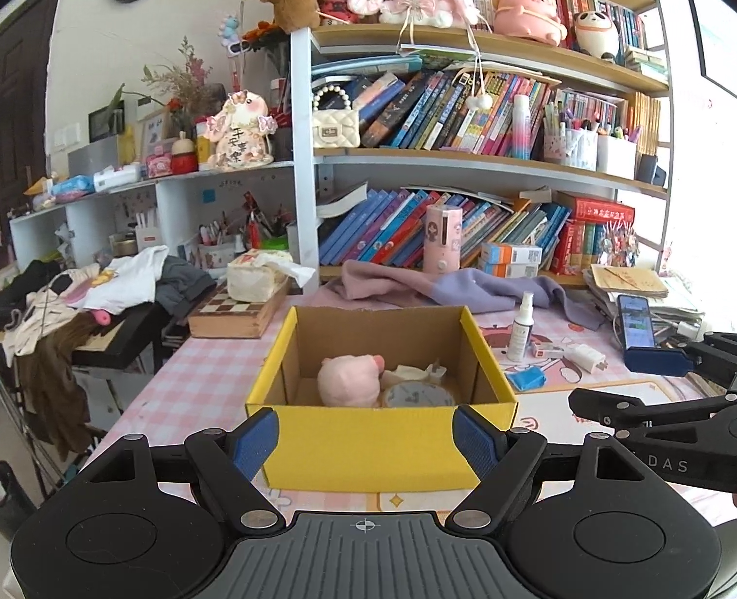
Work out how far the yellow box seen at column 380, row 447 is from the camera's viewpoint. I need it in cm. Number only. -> 30.2
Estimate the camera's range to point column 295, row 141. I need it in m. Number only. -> 0.704
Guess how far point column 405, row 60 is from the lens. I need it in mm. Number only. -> 646
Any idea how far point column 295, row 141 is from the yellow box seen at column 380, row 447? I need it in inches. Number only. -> 25.0
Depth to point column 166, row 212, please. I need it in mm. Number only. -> 851
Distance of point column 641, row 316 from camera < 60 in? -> Yes.
